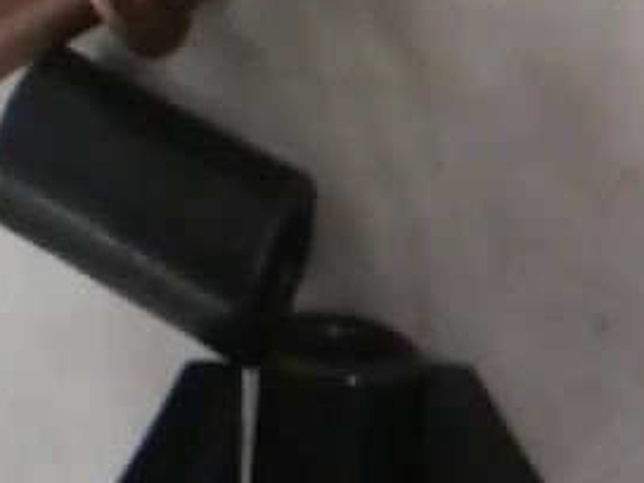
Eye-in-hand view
Let me know the depth of the sleeve near <330, 481>. Tell me briefly.
About 10.3 centimetres.
which is nearer, the spot at <408, 401> or the spot at <230, 74>
Answer in a sentence.
It looks like the spot at <408, 401> is nearer.
Figure out whether the spot at <72, 242> or the spot at <58, 292> is nearer the camera. Answer in a sentence.
Pretty sure it's the spot at <72, 242>.
